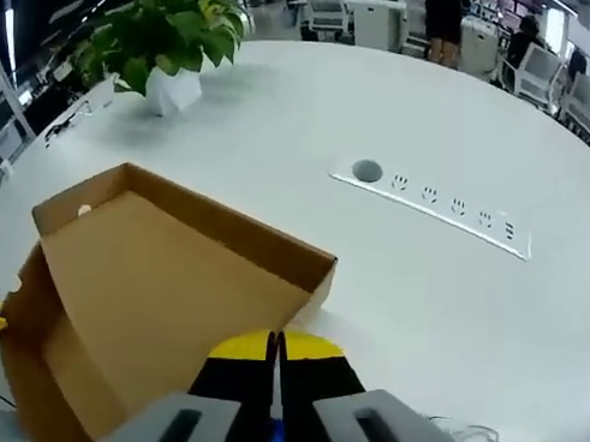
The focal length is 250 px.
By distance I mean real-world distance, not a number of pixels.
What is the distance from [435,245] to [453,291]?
5.5cm

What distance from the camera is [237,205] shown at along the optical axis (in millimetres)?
303

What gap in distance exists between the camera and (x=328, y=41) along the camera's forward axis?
98.79 inches

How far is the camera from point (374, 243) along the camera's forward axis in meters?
0.255

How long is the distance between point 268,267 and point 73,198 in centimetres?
26.4

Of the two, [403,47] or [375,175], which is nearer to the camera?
[375,175]

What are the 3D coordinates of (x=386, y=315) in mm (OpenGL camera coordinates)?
(84, -85, -210)

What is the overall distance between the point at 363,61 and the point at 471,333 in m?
0.664

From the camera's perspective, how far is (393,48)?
7.158ft

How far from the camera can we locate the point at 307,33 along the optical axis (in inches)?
101.99

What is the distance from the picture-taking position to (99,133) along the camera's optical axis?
20.79 inches

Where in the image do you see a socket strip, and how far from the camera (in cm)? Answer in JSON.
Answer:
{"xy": [431, 208], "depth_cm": 27.4}

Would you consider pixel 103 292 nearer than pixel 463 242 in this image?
Yes

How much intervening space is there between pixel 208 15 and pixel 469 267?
0.571 metres

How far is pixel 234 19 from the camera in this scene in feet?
1.376

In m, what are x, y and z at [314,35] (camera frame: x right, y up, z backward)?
(0.290, 2.331, -2.561)

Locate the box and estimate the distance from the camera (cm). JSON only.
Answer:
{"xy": [155, 298], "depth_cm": 16.5}

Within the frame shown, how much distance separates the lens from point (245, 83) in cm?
53.5

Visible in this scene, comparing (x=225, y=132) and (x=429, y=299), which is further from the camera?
(x=225, y=132)
